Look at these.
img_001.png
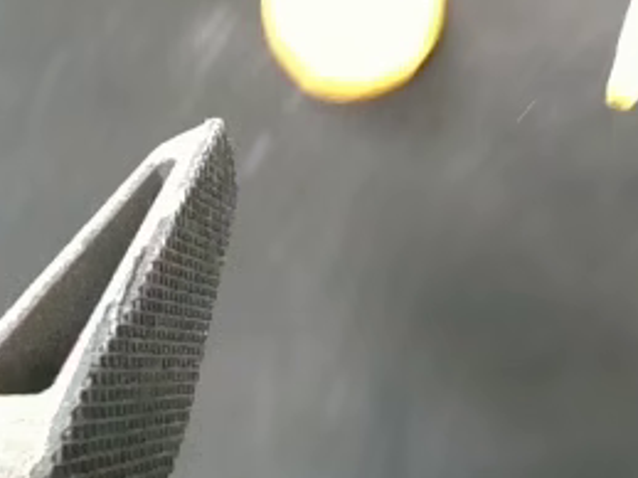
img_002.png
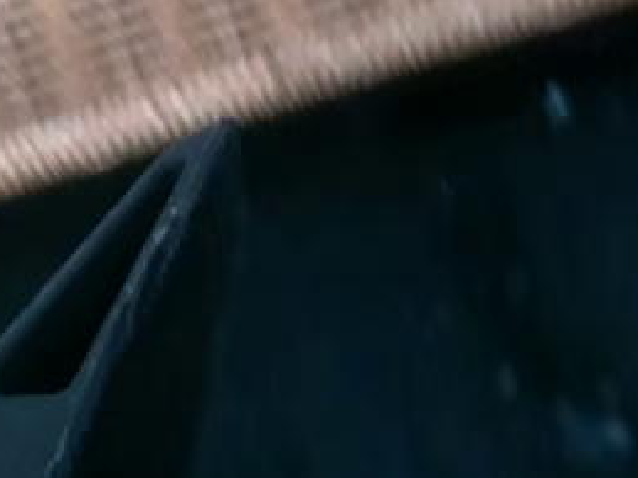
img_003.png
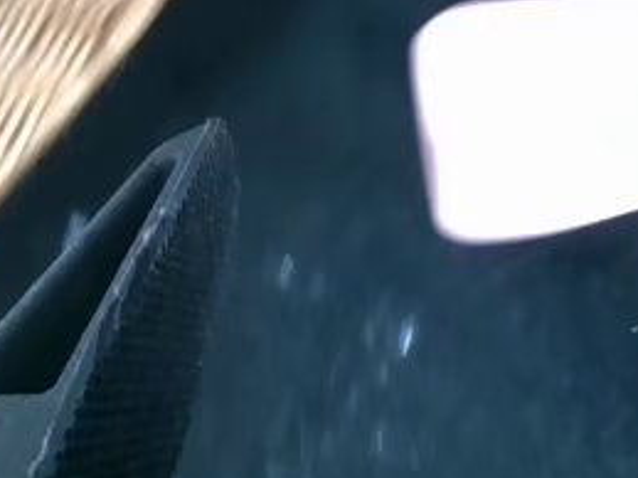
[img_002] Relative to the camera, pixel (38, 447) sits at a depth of 77mm.
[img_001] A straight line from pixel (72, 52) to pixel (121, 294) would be 288mm long.
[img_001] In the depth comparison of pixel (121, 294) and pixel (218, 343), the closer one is pixel (121, 294).
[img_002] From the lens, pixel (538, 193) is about 214mm away.
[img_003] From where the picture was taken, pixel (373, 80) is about 203mm away.
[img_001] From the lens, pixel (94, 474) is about 86mm away.
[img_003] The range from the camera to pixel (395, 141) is 204mm.
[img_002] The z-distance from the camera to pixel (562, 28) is 205mm.
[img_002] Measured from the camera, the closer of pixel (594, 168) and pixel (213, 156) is pixel (213, 156).
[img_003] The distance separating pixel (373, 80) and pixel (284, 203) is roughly 40mm.
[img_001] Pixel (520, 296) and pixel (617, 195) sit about 61mm from each other.
